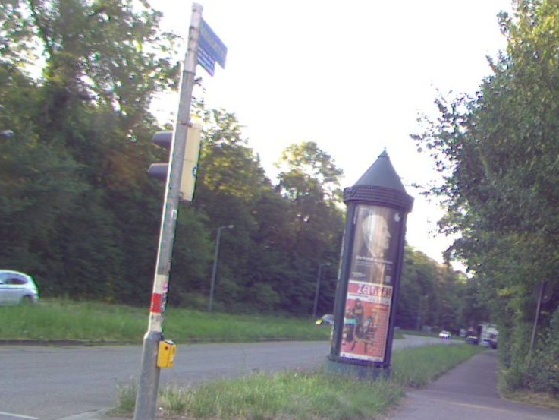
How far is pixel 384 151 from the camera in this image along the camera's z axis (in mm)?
17948

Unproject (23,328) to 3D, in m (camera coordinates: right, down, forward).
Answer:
(-6.15, 2.83, 19.12)

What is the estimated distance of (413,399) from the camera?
1478 cm

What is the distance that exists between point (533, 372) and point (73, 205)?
37167 mm

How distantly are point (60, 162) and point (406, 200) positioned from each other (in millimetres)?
28986

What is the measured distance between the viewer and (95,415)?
9.25m

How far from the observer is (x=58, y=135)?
46.1 m

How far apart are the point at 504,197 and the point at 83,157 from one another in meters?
43.1

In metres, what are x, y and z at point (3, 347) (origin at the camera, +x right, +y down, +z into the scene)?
(-6.05, 2.98, 17.43)

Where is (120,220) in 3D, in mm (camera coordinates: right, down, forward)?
(-11020, 901, 55492)

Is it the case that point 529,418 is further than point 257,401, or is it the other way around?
point 529,418

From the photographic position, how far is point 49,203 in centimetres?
4259

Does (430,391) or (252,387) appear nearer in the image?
(252,387)

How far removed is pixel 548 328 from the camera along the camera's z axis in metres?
18.9

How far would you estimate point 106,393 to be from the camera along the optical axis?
452 inches

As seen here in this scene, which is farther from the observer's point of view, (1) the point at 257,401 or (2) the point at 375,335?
(2) the point at 375,335

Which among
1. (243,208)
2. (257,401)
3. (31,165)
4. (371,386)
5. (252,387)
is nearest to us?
(257,401)

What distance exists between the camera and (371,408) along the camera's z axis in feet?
37.6

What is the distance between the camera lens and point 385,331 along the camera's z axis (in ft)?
55.5

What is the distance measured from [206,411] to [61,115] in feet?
125

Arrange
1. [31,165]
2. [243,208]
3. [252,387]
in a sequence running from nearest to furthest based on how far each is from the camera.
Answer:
[252,387], [31,165], [243,208]

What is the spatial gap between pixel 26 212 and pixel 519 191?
33158 millimetres

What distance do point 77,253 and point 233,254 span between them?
32.2m
